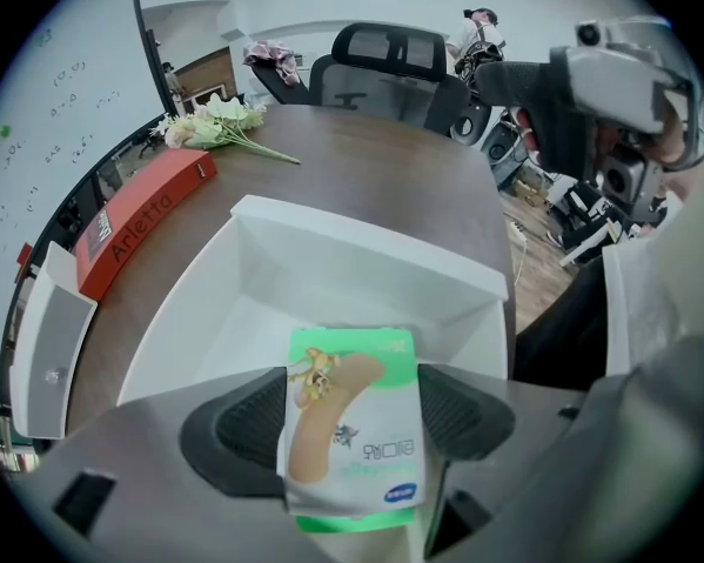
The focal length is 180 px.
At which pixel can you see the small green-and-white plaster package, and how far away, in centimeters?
(354,382), 8.5 centimeters

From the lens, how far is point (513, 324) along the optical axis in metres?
0.136

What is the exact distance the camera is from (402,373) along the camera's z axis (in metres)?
0.089

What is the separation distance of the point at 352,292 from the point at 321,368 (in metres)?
0.052

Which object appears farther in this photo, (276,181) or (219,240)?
(276,181)

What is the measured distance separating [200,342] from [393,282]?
0.127m

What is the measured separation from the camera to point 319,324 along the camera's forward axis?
0.117 meters

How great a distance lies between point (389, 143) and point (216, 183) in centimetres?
29.0

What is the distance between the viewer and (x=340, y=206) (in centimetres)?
18.1

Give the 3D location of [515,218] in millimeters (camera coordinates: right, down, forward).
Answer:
(1706, -660, 1400)

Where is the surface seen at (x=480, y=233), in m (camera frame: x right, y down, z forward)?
(0.156, -0.059, 0.185)

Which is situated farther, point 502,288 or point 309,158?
point 309,158

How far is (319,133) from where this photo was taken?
27.0 cm

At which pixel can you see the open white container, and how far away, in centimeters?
(363, 243), 8.5 centimeters

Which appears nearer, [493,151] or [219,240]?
[219,240]

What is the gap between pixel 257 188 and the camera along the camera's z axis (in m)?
0.188

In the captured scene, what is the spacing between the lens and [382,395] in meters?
0.082

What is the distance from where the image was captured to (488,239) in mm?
182

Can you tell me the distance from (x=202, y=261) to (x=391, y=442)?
5.29 inches
